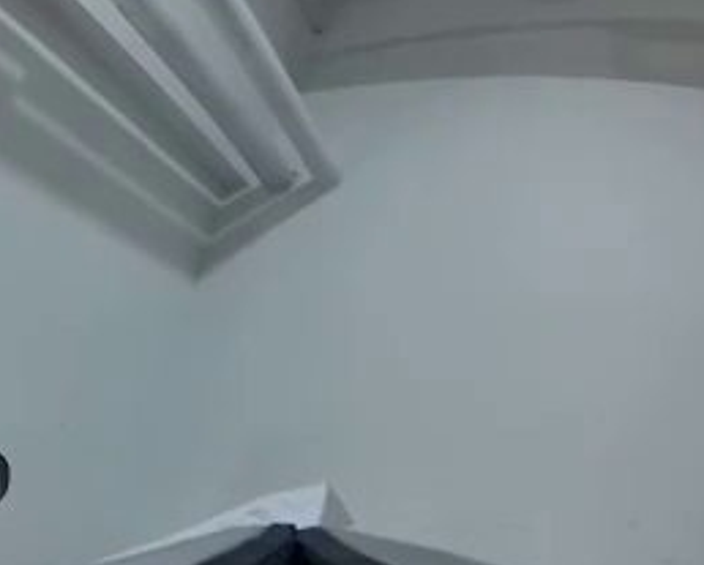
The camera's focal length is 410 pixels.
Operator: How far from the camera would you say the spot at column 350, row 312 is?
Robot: ~1.33 metres
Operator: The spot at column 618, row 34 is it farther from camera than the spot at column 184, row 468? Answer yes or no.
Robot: yes
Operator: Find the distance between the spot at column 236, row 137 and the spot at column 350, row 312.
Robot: ~0.73 metres
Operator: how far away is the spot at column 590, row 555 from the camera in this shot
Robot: ~0.88 metres
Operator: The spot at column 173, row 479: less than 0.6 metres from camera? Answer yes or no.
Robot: no
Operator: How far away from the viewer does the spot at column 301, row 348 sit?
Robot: ~1.33 metres
